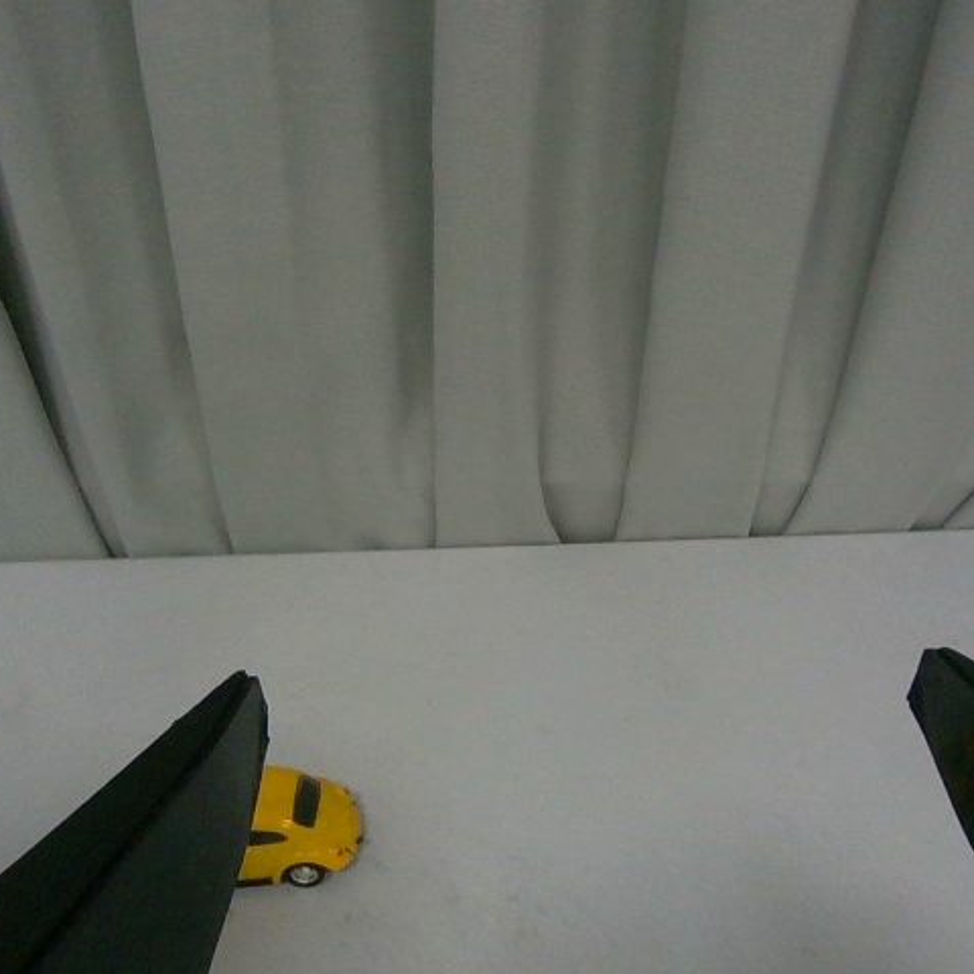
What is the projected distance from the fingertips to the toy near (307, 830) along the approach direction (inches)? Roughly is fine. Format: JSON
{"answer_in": 6}
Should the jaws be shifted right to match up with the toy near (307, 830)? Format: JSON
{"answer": false}
